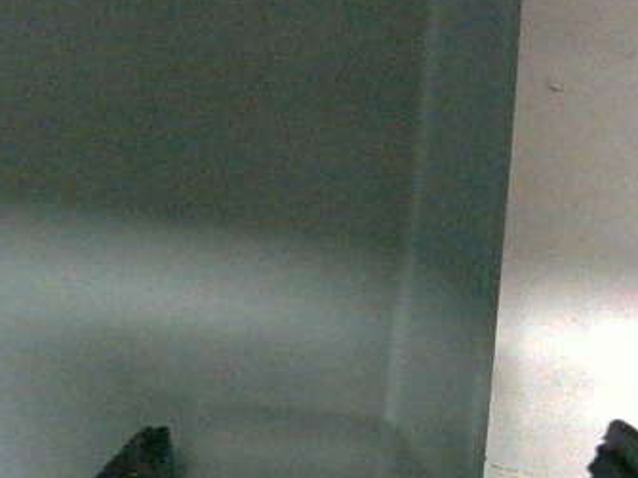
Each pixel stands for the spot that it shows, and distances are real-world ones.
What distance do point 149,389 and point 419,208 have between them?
4.7 cm

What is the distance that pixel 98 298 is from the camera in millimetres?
107

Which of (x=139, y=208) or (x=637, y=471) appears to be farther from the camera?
(x=139, y=208)

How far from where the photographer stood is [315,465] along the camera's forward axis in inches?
4.08

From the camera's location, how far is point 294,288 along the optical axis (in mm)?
109

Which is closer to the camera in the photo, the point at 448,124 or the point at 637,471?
the point at 637,471

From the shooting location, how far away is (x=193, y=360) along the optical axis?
0.348 feet

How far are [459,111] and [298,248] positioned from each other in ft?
0.104

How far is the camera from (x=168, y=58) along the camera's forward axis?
4.59 inches

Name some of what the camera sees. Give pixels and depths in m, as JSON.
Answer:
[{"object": "tray", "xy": [63, 94], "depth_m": 0.114}]

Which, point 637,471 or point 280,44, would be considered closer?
point 637,471

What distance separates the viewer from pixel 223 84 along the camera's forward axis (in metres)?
0.116

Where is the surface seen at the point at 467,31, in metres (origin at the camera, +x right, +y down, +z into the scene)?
(0.023, -0.032, 0.118)

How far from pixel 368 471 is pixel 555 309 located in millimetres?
38

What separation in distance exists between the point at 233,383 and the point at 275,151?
0.035 m

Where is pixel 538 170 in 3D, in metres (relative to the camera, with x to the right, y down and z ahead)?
(0.034, -0.011, 0.120)

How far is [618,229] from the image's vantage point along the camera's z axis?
120 mm

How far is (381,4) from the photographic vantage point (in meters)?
0.121
